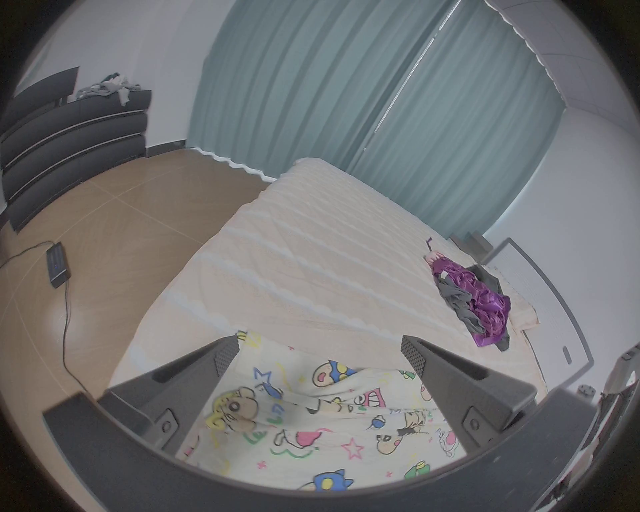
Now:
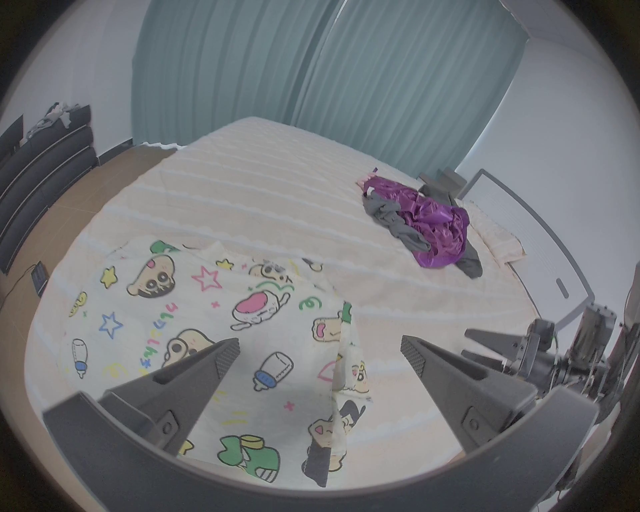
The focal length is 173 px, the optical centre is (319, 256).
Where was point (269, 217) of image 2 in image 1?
[394, 305]
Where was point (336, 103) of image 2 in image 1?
[392, 159]
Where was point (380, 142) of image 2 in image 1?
[423, 202]
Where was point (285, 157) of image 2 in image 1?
[370, 223]
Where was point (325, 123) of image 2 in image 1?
[378, 176]
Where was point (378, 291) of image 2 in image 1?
hidden
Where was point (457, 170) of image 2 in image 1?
[485, 235]
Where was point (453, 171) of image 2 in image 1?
[481, 235]
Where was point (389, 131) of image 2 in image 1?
[433, 192]
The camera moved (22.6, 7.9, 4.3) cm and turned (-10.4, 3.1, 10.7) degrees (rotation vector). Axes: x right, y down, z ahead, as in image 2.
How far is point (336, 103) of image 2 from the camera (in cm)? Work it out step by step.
In image 1: (392, 159)
Lens distortion: too large to triangulate
Depth ≈ 106.8 cm
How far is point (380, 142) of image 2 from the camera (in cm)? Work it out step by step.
In image 1: (423, 202)
Lens distortion: too large to triangulate
Depth ≈ 134.0 cm
